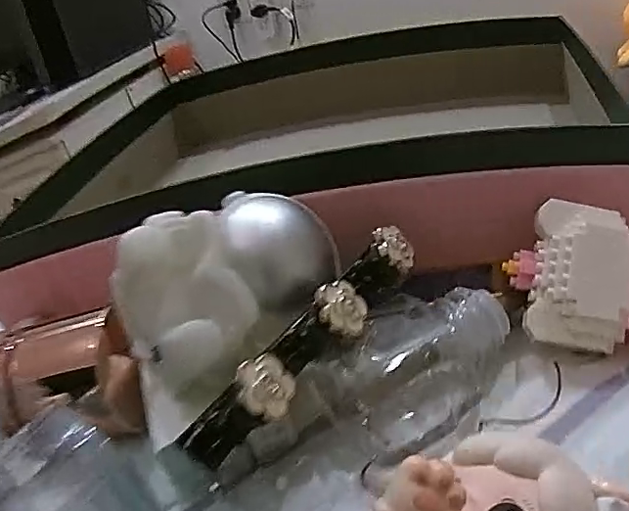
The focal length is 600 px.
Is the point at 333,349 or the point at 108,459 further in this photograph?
the point at 333,349

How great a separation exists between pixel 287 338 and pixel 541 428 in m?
0.071

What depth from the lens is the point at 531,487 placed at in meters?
0.097

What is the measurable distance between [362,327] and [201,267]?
0.153 ft

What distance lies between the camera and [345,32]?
141.4 centimetres

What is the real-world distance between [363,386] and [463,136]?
0.270ft

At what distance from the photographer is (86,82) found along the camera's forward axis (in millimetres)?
1218

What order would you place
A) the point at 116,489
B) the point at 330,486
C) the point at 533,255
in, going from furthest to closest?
the point at 533,255 > the point at 330,486 > the point at 116,489

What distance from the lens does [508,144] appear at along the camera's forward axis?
0.584 ft

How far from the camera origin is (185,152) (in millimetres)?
446

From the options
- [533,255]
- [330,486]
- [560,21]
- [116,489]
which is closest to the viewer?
[116,489]

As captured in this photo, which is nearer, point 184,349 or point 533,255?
point 184,349

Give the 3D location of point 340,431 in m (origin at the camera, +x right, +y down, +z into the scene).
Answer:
(0.007, 0.050, 0.167)

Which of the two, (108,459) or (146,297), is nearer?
(108,459)

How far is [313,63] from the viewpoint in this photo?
1.351ft

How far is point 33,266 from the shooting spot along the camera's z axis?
24.8 cm

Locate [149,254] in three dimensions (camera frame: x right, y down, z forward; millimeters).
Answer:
(-44, -2, 159)

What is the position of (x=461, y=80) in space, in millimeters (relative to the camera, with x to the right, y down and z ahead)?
(91, -121, 388)

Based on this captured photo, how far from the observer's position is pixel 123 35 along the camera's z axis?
1390 millimetres

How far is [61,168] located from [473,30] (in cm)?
26.3

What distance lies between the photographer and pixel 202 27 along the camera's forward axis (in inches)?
59.30

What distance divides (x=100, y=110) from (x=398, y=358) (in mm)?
1264

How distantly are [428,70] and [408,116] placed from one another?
0.039 metres
